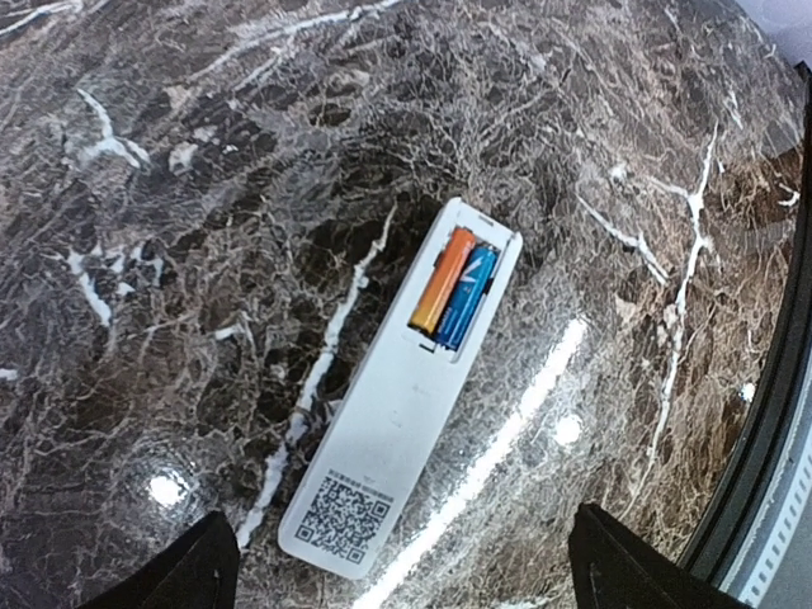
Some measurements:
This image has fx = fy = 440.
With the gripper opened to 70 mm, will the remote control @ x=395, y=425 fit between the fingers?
Yes
